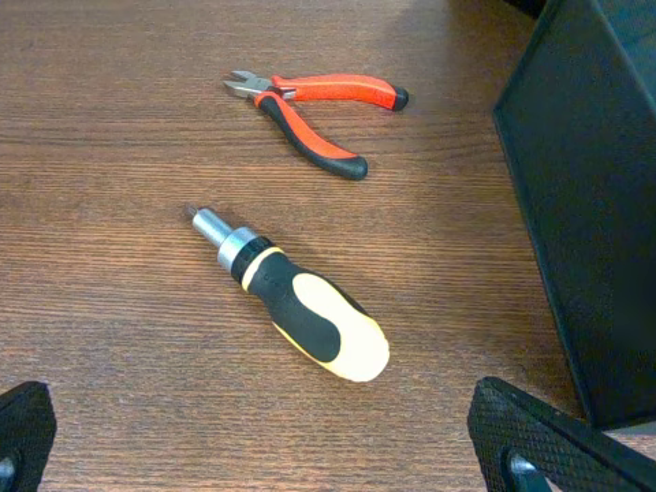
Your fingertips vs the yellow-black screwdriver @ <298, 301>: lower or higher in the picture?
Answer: In the picture, the fingertips appear lower than the yellow-black screwdriver @ <298, 301>.
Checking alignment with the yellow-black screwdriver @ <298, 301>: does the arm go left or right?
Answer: Right, as far as I can tell.
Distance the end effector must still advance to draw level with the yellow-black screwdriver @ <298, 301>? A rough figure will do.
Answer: 8 cm ahead.
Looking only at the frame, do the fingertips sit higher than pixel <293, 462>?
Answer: Yes.
